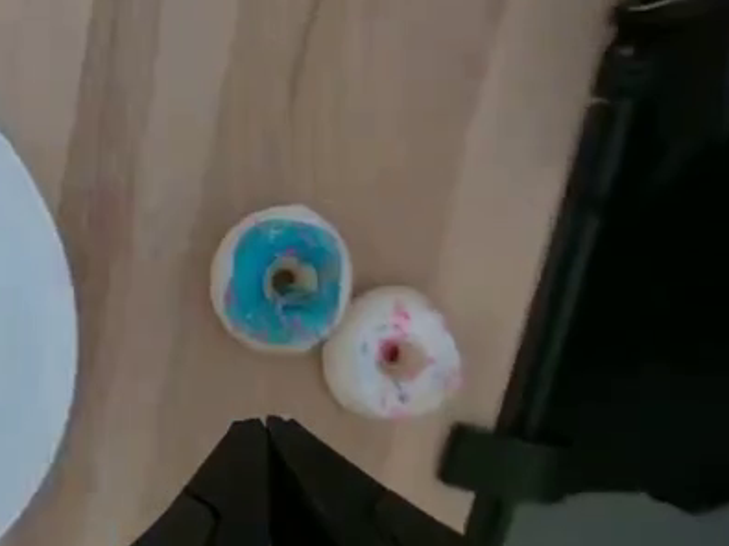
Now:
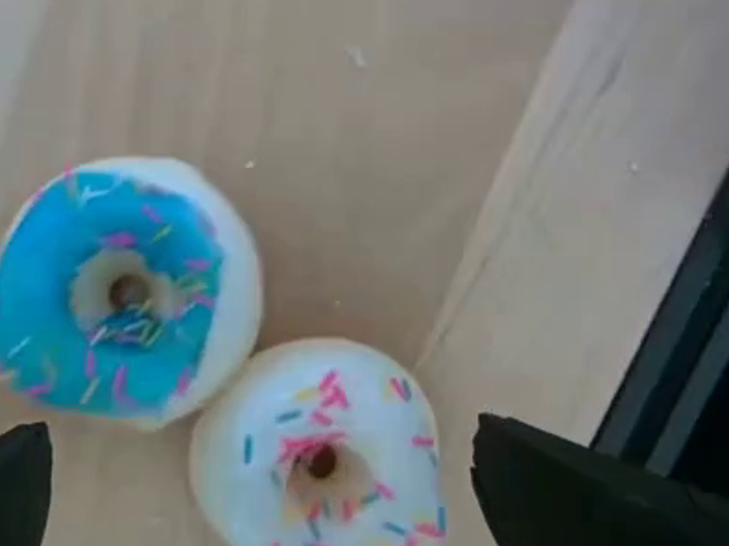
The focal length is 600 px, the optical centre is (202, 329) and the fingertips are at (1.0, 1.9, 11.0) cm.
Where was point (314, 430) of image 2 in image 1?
[395, 333]
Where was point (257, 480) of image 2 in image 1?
[370, 364]
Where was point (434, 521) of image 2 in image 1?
[457, 368]
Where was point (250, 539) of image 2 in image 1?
[370, 394]
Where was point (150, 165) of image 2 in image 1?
[291, 211]
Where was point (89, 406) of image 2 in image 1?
[285, 341]
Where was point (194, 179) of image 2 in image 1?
[311, 213]
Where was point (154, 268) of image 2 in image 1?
[301, 263]
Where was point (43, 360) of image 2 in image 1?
[262, 321]
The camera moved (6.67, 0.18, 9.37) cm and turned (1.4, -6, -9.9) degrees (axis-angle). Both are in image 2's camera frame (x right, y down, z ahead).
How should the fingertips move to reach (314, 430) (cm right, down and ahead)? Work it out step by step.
Same point in image 1: (395, 333)
Lens distortion: small
Without the rotation = (395, 333) rotated by (-1.4, 6, 9.9) degrees = (462, 388)
Shift in x = 462 − 314 = 148 px
Pixels from centre = 462 − 202 = 260 px
Depth = (focal length × move right − pixels from centre × move ahead) ÷ shift = (600 × 6.67 − 260 × 9.37) ÷ 148 = (4002 − 2436.2) ÷ 148 = 1565.8 ÷ 148 = 10.6 cm
Right of the camera = (x − centre x) × depth ÷ focal length = (314 − 202) × 10.6 ÷ 600 = 2.0 cm
Down from the camera = (y − centre y) × depth ÷ focal length = (430 − 329) × 10.6 ÷ 600 = 1.8 cm
From the fingertips = (right, down, depth) − fingertips = (2.0, 1.8, 10.6) − (1.0, 1.9, 11.0) = (1.0, -0.1, -0.4) cm
Between the fingers? yes
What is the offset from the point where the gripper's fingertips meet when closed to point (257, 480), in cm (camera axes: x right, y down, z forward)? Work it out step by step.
Same point in image 1: (370, 364)
Lens distortion: small
Without the rotation = (370, 364) rotated by (-1.4, 6, 9.9) degrees = (430, 415)
Shift in x = 430 − 257 = 173 px
Pixels from centre = 430 − 202 = 228 px
Depth = (focal length × move right − pixels from centre × move ahead) ÷ shift = (600 × 6.67 − 228 × 9.37) ÷ 173 = (4002 − 2136.36) ÷ 173 = 1865.64 ÷ 173 = 10.8 cm
Right of the camera = (x − centre x) × depth ÷ focal length = (257 − 202) × 10.8 ÷ 600 = 1.0 cm
Down from the camera = (y − centre y) × depth ÷ focal length = (480 − 329) × 10.8 ÷ 600 = 2.7 cm
From the fingertips = (right, down, depth) − fingertips = (1.0, 2.7, 10.8) − (1.0, 1.9, 11.0) = (0.0, 0.8, -0.2) cm
Between the fingers? yes
